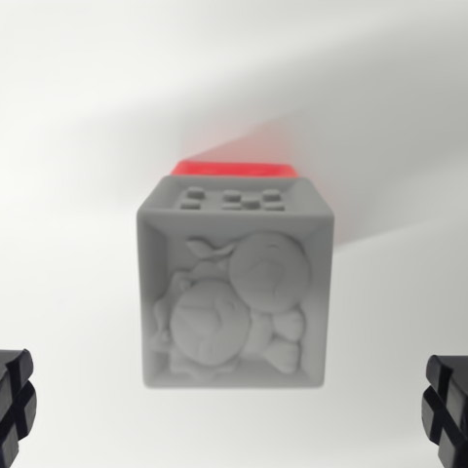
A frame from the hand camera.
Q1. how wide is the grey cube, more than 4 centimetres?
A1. Yep.

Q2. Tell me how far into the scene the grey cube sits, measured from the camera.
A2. Around 13.5 centimetres.

